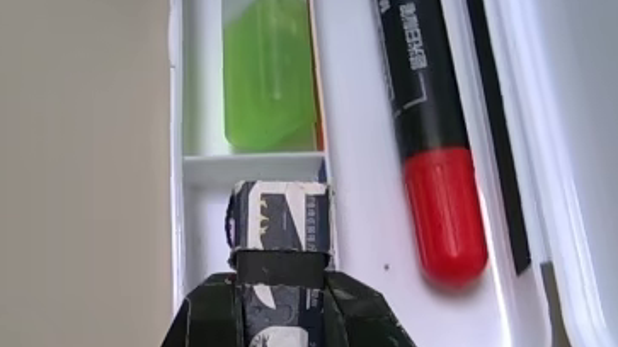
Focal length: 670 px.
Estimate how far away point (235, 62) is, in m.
0.18
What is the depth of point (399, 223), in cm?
17.4
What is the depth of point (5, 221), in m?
0.17
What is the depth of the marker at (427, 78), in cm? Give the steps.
Physical size: about 1.7 cm
Edge pixels: (389, 86), (454, 73)
Apparent size = sqrt((454 - 389)^2 + (86 - 73)^2) = 66 px
Depth = focal length * physical size / apparent size = 670 * 1.7 / 66 = 17.3 cm
